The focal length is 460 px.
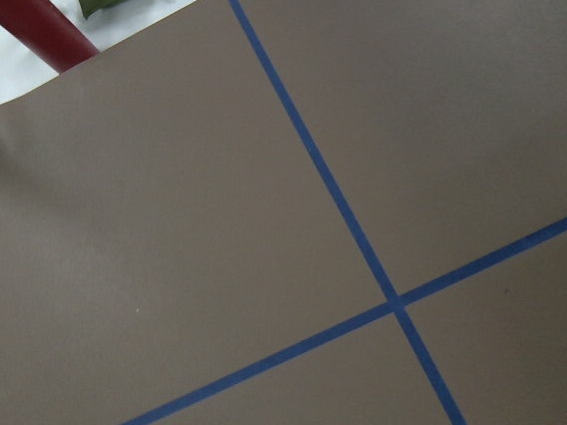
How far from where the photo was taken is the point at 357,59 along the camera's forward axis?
470mm

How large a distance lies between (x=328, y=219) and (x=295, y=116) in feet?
0.374

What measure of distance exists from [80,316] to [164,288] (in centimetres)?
9.1

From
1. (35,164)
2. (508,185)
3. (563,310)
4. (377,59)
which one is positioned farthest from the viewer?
(35,164)

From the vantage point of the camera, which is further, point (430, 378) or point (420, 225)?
point (420, 225)

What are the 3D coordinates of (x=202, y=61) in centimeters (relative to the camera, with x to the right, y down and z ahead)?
(-9.0, -16.7, 50.7)

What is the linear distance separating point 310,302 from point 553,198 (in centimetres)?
22.4

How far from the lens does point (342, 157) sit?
1.458 ft

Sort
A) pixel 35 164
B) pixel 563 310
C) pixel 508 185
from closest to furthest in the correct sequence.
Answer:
pixel 563 310 < pixel 508 185 < pixel 35 164

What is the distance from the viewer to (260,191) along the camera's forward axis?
0.452 metres

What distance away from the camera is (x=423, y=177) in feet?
1.388

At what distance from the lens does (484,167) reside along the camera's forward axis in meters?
0.415

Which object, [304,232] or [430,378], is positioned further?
[304,232]

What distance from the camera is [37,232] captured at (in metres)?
0.489

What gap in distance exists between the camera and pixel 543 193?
39.9 cm

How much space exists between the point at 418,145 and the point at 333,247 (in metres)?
0.124

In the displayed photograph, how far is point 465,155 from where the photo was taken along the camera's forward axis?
1.382 feet

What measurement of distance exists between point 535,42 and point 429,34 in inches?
3.78

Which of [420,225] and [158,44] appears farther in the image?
[158,44]

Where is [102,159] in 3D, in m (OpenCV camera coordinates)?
(-0.197, -0.058, 0.499)

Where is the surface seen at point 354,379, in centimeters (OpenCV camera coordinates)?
(5.9, 13.9, 38.9)

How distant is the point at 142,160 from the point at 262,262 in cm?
17.5

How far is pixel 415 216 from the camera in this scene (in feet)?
1.361
